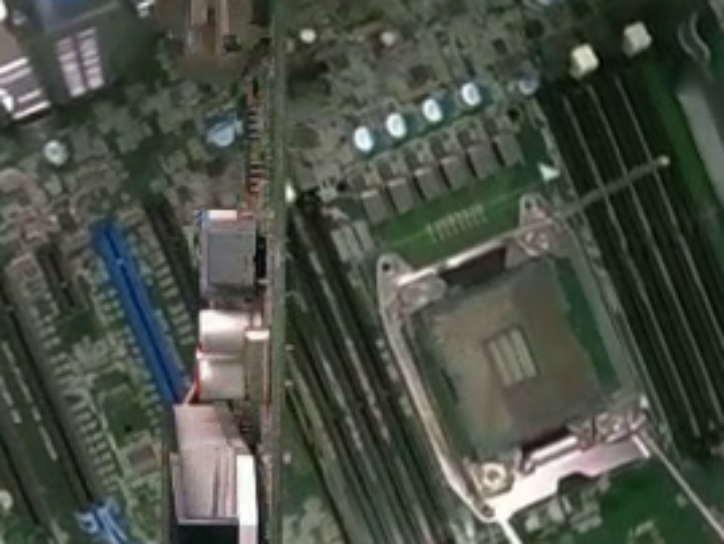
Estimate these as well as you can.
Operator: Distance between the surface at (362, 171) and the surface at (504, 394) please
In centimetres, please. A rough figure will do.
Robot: roughly 9cm
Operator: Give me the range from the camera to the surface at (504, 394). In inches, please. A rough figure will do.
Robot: roughly 15in
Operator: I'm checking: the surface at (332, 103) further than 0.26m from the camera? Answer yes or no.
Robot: yes
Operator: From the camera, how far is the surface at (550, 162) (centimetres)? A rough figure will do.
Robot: roughly 40cm
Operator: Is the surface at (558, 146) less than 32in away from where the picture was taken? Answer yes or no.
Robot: yes
